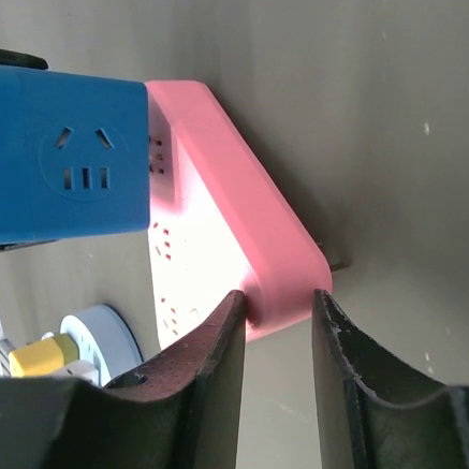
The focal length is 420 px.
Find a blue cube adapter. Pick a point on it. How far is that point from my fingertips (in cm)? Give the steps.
Where the fingertips would meet: pixel (280, 299), depth ≈ 14.9 cm
Blue cube adapter: pixel (53, 147), depth ≈ 14.4 cm
Ahead = object depth - fingertip depth = 14.4 - 14.9 = -0.5 cm
Right of the fingertips ≈ -7.8 cm
Down from the fingertips ≈ -5.3 cm
Straight-line distance = sqrt(ahead^2 + right^2 + down^2) = sqrt((-0.5)^2 + (-7.8)^2 + (-5.3)^2) = 9.4 cm
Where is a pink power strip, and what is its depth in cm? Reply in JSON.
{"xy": [224, 233], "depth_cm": 15.6}
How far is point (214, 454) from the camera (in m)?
0.076
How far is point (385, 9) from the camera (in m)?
0.141
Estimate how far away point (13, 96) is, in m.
0.134
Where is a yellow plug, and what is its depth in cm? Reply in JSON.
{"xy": [48, 355], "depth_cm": 33.6}
